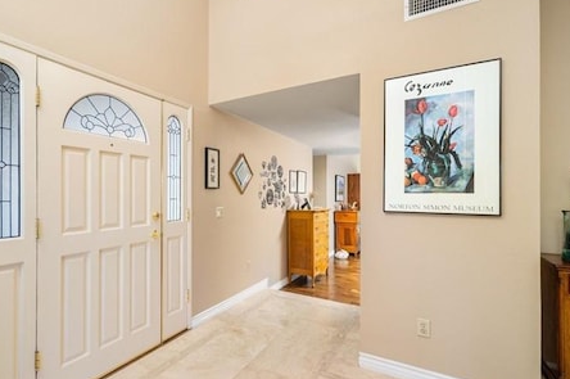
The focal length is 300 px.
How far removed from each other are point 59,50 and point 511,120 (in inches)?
108

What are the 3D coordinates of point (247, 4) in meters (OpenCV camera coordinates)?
(-0.39, -1.73, 2.78)

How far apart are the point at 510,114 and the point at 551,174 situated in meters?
0.81

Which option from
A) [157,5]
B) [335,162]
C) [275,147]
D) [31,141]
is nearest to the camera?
[31,141]

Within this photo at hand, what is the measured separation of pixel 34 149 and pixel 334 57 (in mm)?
2163

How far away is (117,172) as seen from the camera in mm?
1983

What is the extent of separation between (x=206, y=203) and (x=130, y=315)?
122cm

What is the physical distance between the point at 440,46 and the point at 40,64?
8.16ft

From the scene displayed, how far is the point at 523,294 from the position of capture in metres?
1.96

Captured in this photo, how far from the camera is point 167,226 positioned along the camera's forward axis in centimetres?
245

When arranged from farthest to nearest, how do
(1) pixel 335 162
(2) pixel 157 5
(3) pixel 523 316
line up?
(1) pixel 335 162, (2) pixel 157 5, (3) pixel 523 316

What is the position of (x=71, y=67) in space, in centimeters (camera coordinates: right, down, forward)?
(-137, -78, 170)

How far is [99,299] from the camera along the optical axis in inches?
73.2

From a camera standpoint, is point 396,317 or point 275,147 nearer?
point 396,317

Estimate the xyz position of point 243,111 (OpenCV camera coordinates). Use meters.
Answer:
(-0.50, -0.86, 3.27)

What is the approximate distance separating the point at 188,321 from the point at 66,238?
4.72ft

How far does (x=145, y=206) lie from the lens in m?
2.23

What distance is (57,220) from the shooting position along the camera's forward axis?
1.61 meters

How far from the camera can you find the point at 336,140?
200 inches

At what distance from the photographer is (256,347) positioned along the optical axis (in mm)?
2444

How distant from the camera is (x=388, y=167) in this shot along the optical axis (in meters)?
2.22

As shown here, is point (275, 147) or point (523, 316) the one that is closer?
point (523, 316)

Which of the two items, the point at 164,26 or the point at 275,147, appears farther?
the point at 275,147
